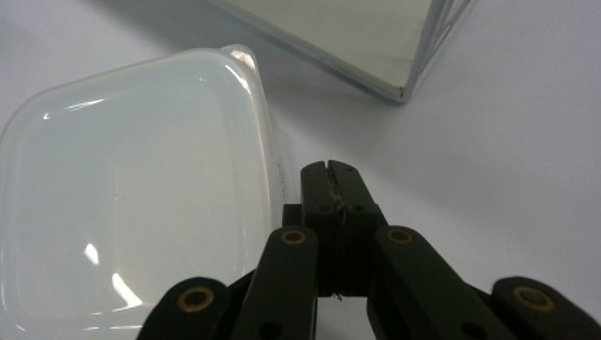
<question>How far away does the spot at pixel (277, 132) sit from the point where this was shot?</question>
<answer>18.6 centimeters</answer>
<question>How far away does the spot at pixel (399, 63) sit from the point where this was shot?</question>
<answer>16.1 centimeters</answer>
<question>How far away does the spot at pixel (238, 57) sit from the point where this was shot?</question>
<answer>12.8 centimeters</answer>
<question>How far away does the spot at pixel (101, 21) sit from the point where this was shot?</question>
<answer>23.0 centimeters</answer>
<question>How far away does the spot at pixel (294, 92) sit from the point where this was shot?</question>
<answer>18.9 centimeters</answer>
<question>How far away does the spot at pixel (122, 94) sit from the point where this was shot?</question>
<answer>13.2 centimeters</answer>
